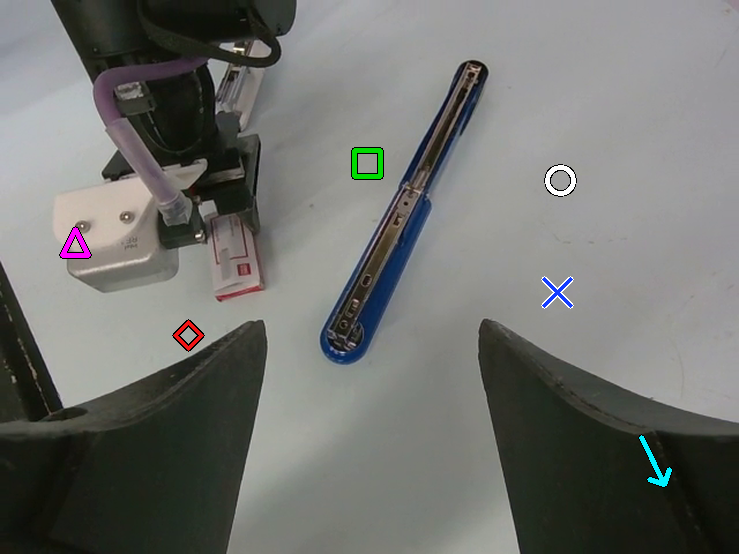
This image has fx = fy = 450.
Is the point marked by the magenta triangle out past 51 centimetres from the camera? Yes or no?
no
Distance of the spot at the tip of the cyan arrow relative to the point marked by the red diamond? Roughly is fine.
35 centimetres
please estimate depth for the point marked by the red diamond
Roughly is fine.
36 centimetres
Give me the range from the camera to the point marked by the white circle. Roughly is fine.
39 centimetres
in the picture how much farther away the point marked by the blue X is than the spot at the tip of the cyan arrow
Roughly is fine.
30 centimetres
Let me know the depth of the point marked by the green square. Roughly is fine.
40 centimetres
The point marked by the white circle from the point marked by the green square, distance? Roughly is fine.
17 centimetres
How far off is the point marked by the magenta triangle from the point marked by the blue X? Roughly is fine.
32 centimetres
